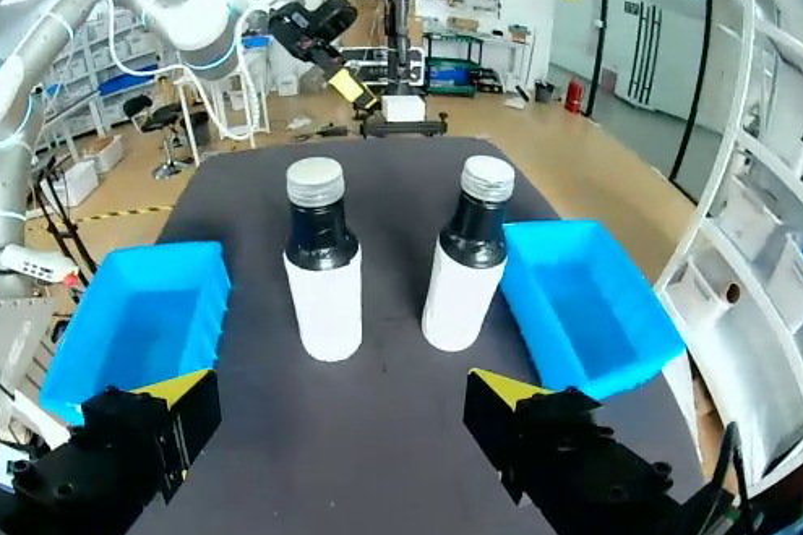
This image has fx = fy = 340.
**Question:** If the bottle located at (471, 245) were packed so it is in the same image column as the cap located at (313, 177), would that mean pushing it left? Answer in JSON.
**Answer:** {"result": "yes"}

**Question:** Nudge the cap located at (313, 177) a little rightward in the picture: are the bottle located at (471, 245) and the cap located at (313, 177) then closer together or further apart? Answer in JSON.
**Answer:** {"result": "closer together"}

